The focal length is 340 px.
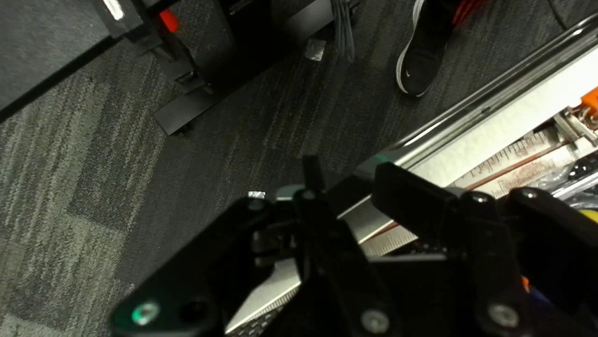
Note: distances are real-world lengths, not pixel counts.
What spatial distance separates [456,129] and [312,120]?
78.5 centimetres

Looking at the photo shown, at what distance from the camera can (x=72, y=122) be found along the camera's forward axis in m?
0.93

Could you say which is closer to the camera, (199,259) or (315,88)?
(199,259)

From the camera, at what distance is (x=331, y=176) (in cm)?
95.6

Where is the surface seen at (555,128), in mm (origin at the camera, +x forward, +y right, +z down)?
(212, 158, -22)

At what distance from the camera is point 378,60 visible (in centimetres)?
94.3

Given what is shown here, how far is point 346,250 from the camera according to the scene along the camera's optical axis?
0.300ft

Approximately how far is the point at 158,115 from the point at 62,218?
40.3cm

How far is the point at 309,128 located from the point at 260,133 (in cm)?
13.5

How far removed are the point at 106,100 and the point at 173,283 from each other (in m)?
1.00

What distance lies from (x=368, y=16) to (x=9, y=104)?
88.1cm

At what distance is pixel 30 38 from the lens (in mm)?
220

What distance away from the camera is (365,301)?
0.237 ft

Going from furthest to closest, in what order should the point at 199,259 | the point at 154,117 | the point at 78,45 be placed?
the point at 154,117, the point at 78,45, the point at 199,259

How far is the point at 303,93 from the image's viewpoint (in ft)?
3.09

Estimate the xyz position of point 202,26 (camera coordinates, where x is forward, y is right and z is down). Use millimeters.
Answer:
(894, -262, -361)

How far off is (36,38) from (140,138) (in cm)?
76.7

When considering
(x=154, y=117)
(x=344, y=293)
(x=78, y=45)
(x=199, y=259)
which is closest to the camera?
(x=344, y=293)

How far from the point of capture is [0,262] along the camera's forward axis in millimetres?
948

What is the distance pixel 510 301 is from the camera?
2.89 inches

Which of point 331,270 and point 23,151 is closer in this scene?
point 331,270

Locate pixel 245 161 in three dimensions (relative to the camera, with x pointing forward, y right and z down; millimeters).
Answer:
(949, -159, -10)

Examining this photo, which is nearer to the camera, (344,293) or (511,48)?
(344,293)
